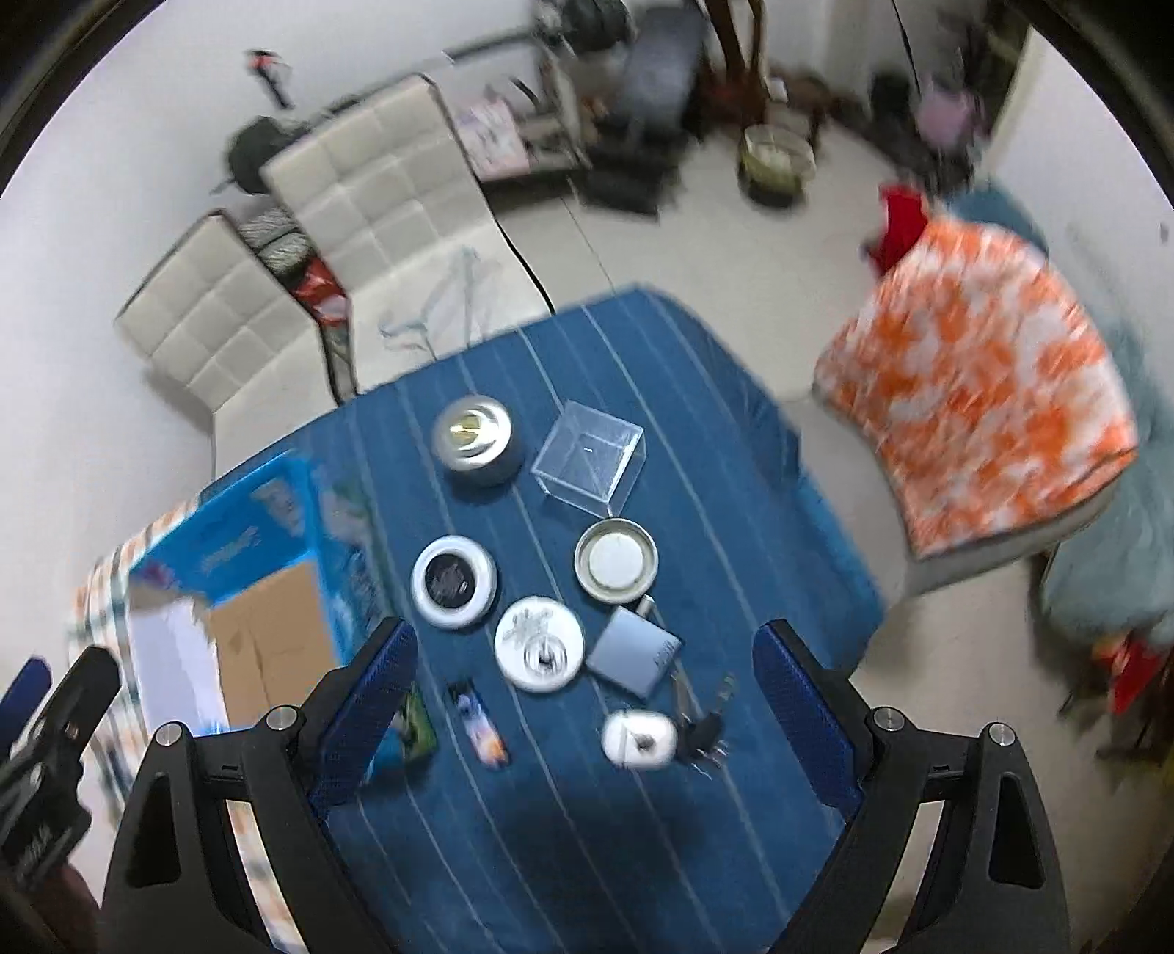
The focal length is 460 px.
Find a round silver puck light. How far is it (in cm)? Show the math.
Location: (454, 574)
Opposite edges: (454, 536), (454, 629)
Span in the image = 629 − 536 = 93 px
Actual span ≈ 8.0 cm
Distance = focal length × actual span ÷ span in the image = 460 × 8.0 ÷ 93 = 39.6 cm
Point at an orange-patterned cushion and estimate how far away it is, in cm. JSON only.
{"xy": [968, 405], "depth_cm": 43.9}
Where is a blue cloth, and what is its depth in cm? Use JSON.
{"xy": [560, 849], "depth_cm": 31.6}
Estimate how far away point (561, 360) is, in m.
0.436
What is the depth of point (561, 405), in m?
0.421
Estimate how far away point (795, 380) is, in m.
1.165
